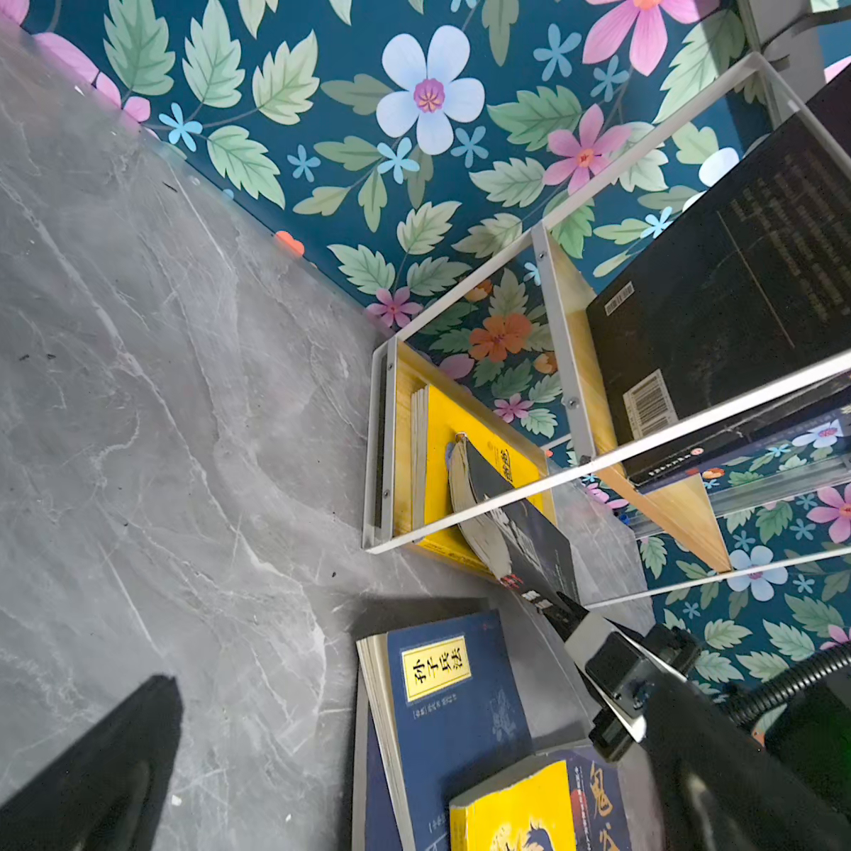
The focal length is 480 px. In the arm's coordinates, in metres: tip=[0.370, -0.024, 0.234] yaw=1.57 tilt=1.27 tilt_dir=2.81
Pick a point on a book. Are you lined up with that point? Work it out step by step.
Book: at (451, 728)
Going straight down, the gripper lands at: (51, 779)
Error right in the image: about 0.243 m
Error up in the image: about 0.038 m
Image right, in the arm's axes = (cos(yaw), sin(yaw)) = (cos(1.57), sin(1.57)) = (0.001, 1.000)
Image up, in the arm's axes = (-sin(yaw), cos(yaw)) = (-1.000, 0.001)
Move = error right * image right + error up * image up = 0.243 * (0.001, 1.000) + 0.038 * (-1.000, 0.001) = (-0.038, 0.243) m
New position = tip + move = (0.370, -0.024) + (-0.038, 0.243) = (0.332, 0.219) m
Length of the move = sqrt((-0.038)^2 + 0.243^2) = 0.246 m
Lined up (within 0.02 m)? 0.246 >= 0.02, so no
